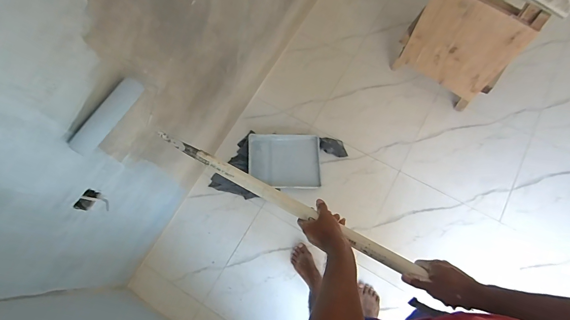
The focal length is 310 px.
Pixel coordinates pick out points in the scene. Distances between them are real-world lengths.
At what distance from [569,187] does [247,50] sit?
1765 millimetres

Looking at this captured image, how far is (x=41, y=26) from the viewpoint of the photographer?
0.61m

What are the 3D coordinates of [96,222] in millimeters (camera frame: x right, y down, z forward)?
(-658, 217, 1070)

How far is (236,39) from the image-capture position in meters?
1.28

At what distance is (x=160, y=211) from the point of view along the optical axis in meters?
1.42

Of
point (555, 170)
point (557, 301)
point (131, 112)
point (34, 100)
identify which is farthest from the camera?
point (555, 170)

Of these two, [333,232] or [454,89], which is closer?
[333,232]

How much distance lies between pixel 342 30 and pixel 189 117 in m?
1.17

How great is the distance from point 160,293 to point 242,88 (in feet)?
3.44

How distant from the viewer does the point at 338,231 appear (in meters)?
0.62

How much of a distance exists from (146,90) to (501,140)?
1740 mm

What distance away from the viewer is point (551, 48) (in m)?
1.83

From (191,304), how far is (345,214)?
820 millimetres

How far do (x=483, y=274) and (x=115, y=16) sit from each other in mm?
1693

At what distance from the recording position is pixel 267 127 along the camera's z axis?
1644 mm

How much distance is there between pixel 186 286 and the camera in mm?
1412

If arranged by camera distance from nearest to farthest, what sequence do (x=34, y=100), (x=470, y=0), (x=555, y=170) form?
(x=34, y=100) < (x=470, y=0) < (x=555, y=170)

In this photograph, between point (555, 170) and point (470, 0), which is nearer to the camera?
point (470, 0)

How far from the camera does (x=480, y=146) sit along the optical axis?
163.8 centimetres

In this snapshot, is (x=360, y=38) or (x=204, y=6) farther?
(x=360, y=38)

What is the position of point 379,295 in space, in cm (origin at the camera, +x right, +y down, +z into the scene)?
(42.6, 60.8, 137.8)

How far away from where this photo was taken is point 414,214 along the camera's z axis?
4.917 ft

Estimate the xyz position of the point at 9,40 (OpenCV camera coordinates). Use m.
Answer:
(-0.513, -0.223, 0.571)
